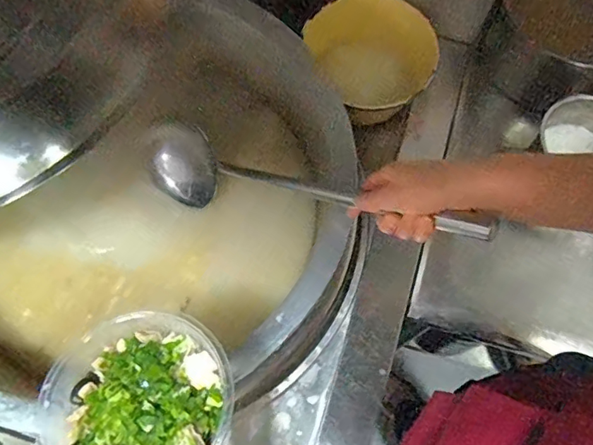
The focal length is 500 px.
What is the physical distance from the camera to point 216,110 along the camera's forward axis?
0.72 meters

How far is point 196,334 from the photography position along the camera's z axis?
1.593ft

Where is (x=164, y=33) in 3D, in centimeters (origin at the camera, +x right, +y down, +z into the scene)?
(-18.8, -26.9, 72.3)

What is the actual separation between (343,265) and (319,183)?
113 millimetres

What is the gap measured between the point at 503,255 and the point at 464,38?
1.230ft

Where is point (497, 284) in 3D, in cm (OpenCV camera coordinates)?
(28.5, 8.7, 70.5)

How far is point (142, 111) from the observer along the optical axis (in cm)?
73.5

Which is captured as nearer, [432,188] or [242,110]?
[432,188]

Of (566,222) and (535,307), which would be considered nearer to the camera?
(566,222)

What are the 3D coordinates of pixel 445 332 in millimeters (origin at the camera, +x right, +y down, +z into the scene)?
(200, 147, 669)

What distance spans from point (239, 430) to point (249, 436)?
15 mm

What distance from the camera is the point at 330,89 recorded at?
67.3 cm

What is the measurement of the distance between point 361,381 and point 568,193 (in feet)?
1.13

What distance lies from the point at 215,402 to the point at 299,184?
268 millimetres

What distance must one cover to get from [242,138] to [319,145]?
4.73 inches

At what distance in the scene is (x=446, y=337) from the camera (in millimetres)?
667

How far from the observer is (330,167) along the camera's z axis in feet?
2.13

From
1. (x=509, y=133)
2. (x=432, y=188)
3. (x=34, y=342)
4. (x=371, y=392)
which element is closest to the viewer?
(x=432, y=188)

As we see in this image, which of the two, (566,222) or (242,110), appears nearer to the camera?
(566,222)

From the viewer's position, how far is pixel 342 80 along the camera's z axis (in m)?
0.79

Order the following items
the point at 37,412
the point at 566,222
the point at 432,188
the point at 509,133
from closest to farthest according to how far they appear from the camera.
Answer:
the point at 566,222 < the point at 432,188 < the point at 37,412 < the point at 509,133

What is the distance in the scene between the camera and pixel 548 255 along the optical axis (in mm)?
727

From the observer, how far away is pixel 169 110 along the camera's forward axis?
2.406ft
